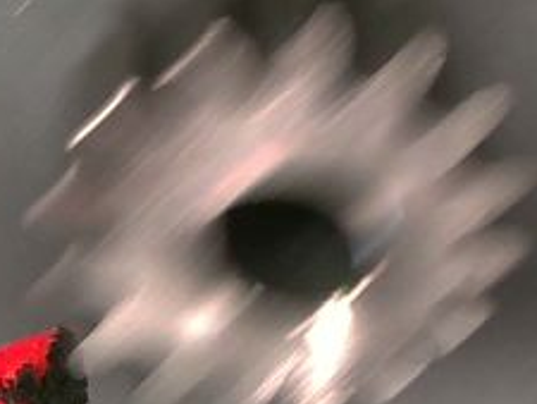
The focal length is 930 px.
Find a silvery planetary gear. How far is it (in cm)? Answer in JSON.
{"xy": [232, 125], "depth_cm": 8.6}
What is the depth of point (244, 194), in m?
0.09
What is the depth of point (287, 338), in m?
0.09
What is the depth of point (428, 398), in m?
0.13
